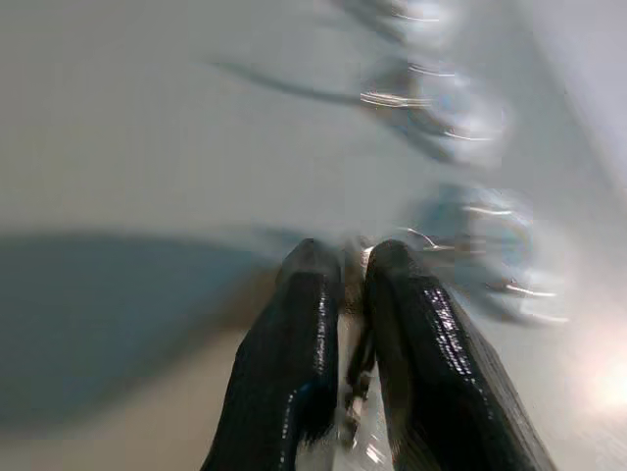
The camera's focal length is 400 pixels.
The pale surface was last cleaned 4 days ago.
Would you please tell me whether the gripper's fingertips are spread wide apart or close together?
The fingertips are close together, with only a narrow gap between them.

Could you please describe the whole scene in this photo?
Two dark gripper fingers reach in from the bottom of the view over a smooth, pale grey surface. Several small, clear, shiny objects with thin metallic-looking parts lie to the right, looking rather blurry. A broad bluish shadow falls across the left side.

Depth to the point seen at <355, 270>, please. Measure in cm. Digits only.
12.2

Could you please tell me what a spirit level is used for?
A spirit level is used to check whether a surface is perfectly horizontal or vertical.

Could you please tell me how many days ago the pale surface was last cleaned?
4 days ago

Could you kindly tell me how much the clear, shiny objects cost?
I'm sorry, but the photo doesn't show their price, so I can't tell.

